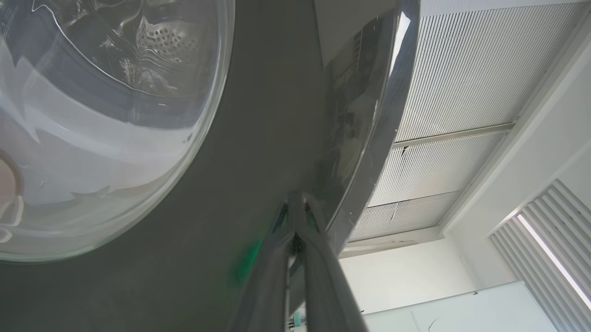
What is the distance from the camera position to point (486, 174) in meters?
2.118

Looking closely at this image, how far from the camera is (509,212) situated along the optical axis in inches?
77.24

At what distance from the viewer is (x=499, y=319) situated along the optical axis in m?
1.187

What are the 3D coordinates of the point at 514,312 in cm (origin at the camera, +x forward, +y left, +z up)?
(119.7, -123.1, -75.8)

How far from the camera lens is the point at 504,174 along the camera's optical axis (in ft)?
6.532

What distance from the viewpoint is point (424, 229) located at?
2863 millimetres

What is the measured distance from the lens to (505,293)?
126.0cm

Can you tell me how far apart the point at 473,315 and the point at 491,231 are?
131.4cm

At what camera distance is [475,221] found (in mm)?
2329

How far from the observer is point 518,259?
6.236 feet

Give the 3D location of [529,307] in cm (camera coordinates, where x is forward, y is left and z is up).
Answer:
(119.7, -133.1, -73.8)

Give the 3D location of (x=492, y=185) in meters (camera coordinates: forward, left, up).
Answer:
(2.118, -1.901, -0.069)

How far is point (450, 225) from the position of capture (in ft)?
8.663
